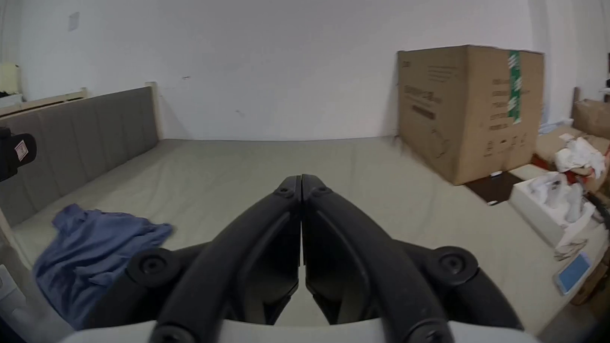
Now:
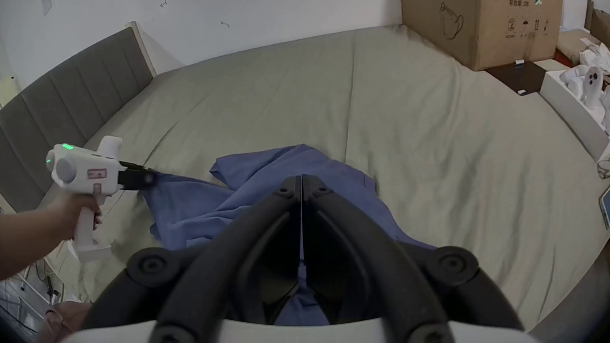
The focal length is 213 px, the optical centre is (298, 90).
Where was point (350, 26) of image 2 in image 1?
[351, 135]
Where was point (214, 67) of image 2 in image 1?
[223, 150]
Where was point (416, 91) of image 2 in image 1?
[402, 206]
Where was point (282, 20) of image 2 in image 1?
[292, 121]
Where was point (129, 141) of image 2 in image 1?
[140, 202]
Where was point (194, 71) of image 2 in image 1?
[204, 148]
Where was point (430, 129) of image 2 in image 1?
[409, 237]
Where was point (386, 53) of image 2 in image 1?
[380, 167]
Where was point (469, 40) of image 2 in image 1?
[452, 160]
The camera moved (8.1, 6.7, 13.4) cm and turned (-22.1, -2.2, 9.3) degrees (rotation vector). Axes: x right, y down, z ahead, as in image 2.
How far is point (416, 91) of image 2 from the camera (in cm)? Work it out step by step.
In image 1: (402, 206)
Lens distortion: too large to triangulate
Depth ≈ 47.2 cm
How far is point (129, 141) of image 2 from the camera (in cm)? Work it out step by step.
In image 1: (140, 202)
Lens distortion: too large to triangulate
Depth ≈ 53.8 cm
